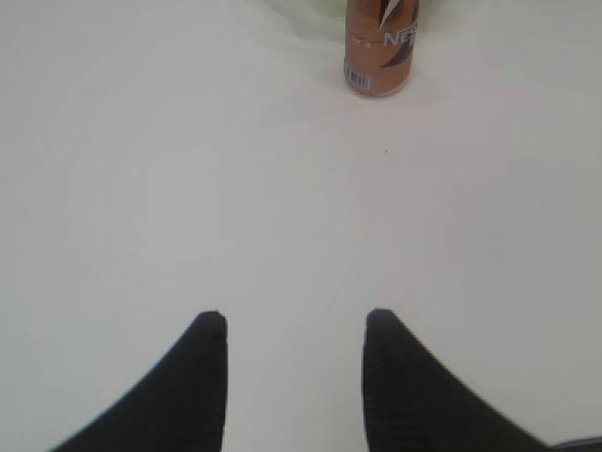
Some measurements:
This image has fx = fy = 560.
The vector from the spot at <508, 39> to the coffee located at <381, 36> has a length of 159 mm.
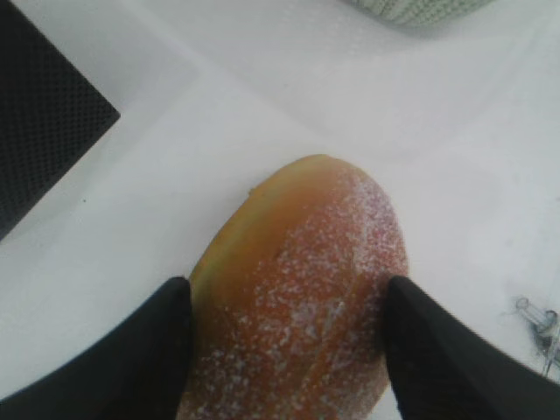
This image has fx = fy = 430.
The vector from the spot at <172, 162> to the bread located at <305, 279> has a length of 89 mm.
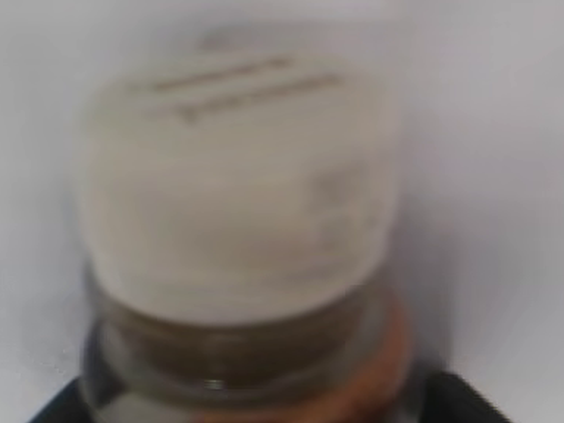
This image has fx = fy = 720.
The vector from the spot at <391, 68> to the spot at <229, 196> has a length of 30 mm.
